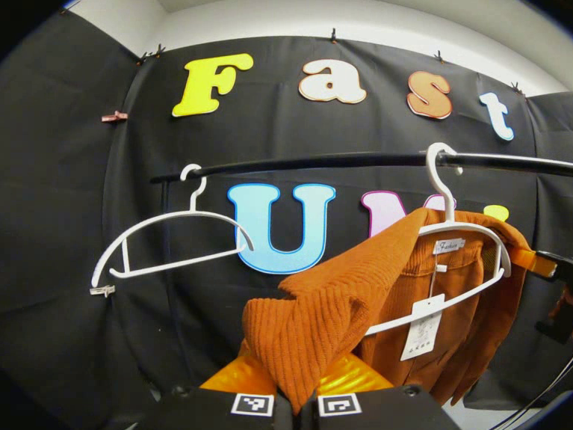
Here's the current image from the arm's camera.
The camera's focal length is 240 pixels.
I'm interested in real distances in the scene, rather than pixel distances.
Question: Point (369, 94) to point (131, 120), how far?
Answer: Approx. 92.3 centimetres.

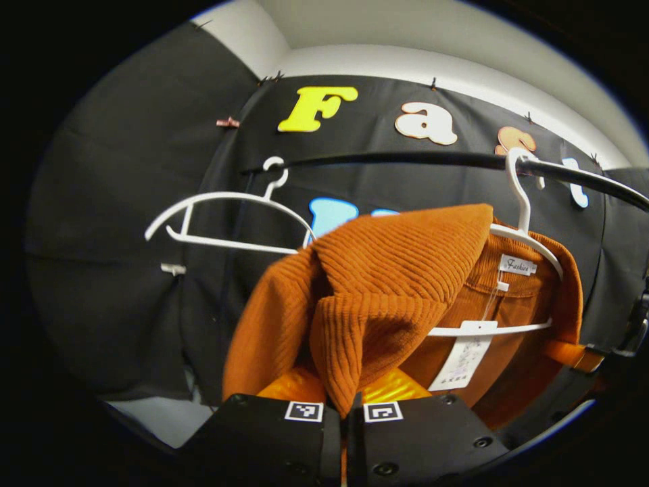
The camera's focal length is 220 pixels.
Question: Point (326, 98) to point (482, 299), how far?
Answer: Approx. 98.8 centimetres.

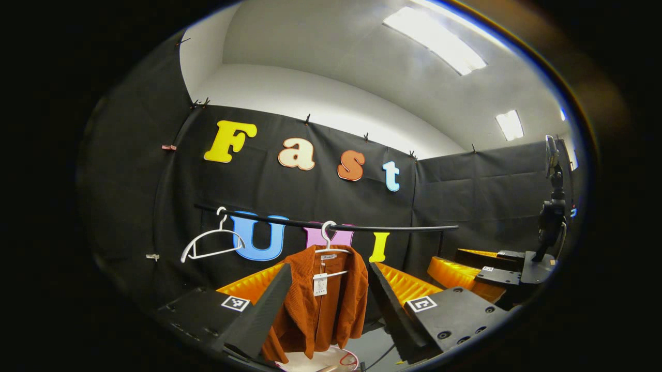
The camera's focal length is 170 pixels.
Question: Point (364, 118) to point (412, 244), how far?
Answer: Approx. 158.6 centimetres.

